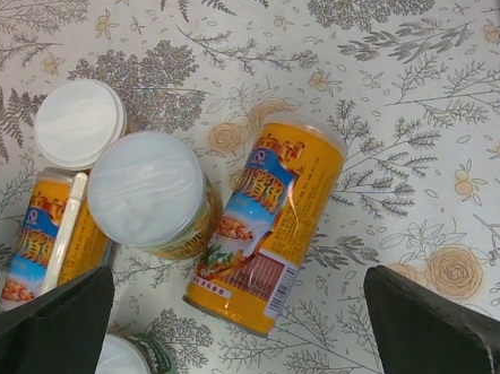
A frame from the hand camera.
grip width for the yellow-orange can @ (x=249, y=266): 5.9 cm.
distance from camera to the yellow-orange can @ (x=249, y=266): 27.8 cm.
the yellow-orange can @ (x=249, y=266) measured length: 14.0 cm.
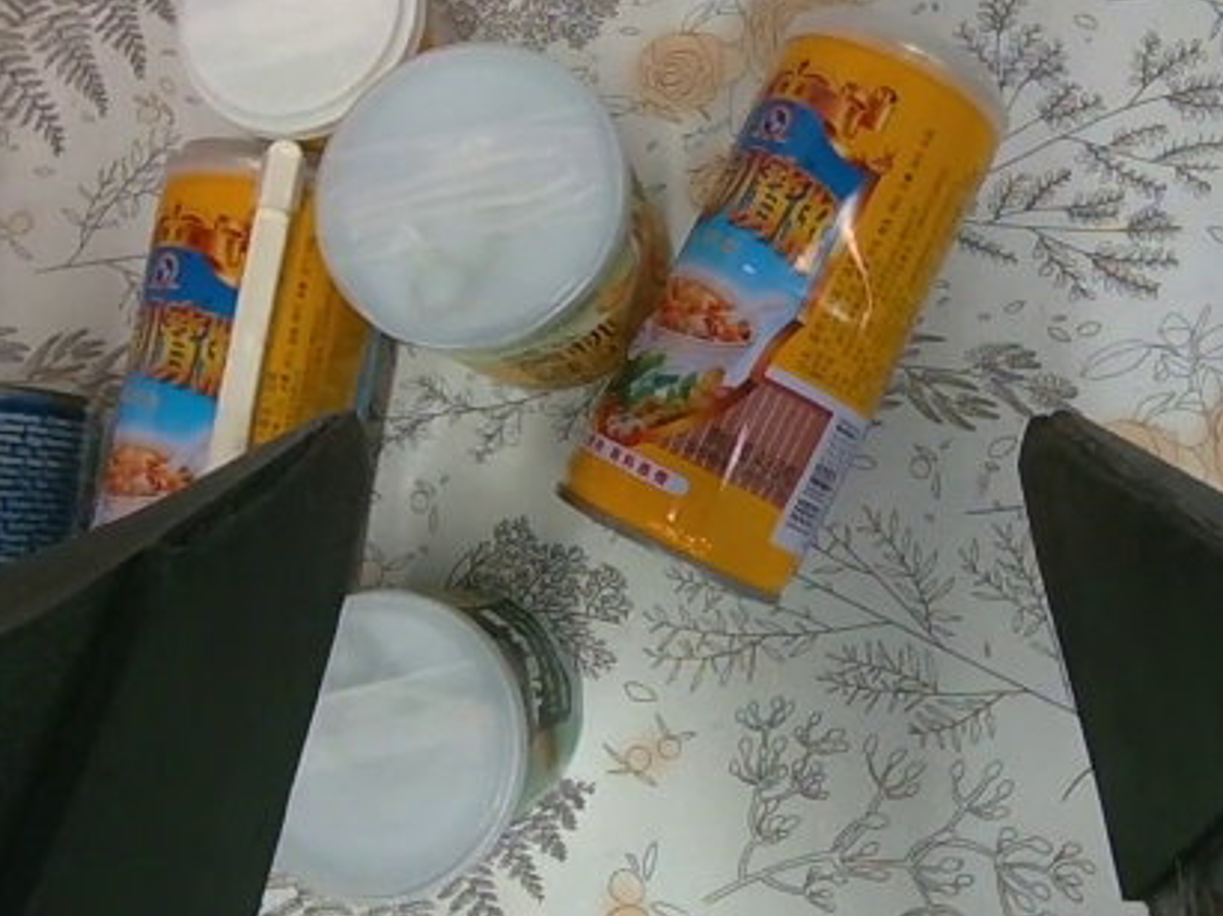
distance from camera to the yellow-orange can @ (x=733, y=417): 27.5 cm.
